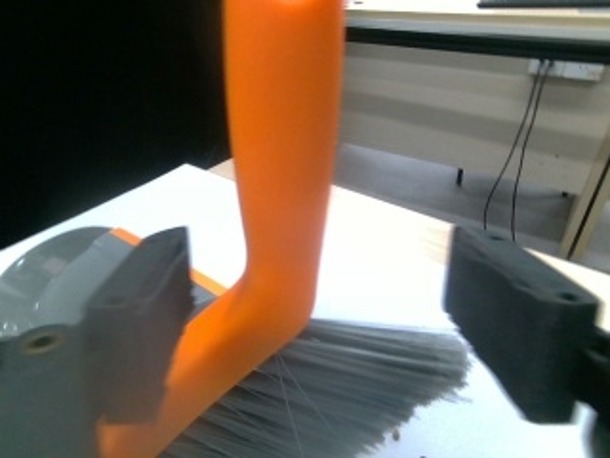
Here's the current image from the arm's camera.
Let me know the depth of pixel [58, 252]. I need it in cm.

about 38.9 cm

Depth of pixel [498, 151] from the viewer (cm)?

about 136.9 cm

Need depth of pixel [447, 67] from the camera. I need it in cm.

about 133.4 cm

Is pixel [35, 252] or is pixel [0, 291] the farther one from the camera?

pixel [35, 252]

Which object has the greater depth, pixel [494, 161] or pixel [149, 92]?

pixel [494, 161]

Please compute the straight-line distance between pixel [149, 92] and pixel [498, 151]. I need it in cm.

about 107.9 cm

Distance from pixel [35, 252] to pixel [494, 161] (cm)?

about 136.1 cm

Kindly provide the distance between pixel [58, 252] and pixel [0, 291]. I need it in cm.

about 7.6 cm

